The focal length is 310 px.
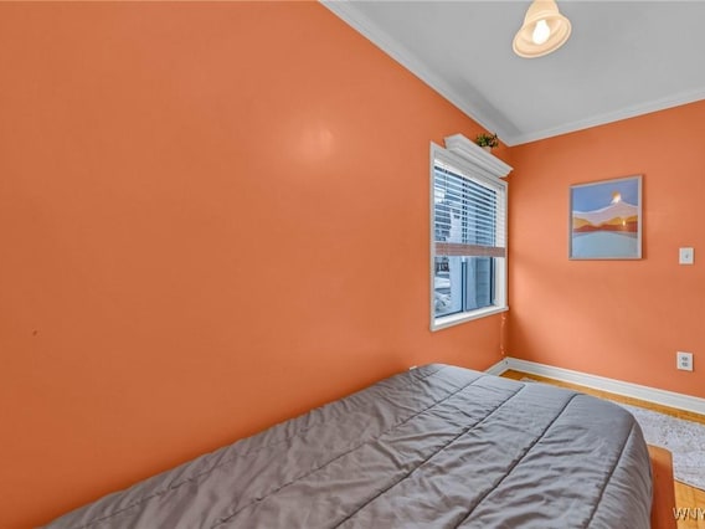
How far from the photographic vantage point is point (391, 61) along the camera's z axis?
6.29ft

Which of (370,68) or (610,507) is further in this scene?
(370,68)

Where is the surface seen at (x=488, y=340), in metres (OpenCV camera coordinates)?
(1.31, 0.74, 3.02)

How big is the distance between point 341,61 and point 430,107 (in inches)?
34.0

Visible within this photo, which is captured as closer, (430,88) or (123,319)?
(123,319)

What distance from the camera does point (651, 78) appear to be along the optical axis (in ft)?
7.36

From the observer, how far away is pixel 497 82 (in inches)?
91.5

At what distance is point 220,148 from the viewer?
3.74ft

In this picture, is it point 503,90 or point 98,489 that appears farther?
point 503,90

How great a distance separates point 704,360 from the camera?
2.40 m

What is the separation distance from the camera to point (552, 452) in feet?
3.28

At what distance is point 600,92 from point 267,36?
8.35 feet

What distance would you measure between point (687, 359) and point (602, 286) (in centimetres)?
75

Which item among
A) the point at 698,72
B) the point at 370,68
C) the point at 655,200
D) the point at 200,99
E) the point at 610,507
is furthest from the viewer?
the point at 655,200

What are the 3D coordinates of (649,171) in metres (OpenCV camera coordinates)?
(2.44, -0.76, 2.59)

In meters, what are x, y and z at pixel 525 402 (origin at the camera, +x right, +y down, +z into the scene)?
(0.74, 0.59, 1.33)

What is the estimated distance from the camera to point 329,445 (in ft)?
3.44

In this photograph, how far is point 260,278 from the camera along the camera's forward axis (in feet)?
4.14

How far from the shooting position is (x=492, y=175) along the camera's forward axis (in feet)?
9.73

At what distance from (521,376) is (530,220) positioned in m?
1.57

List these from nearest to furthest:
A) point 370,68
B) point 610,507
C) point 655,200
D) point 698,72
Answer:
point 610,507 → point 370,68 → point 698,72 → point 655,200

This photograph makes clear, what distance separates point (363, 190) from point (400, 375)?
3.36ft

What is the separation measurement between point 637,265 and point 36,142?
12.2 feet
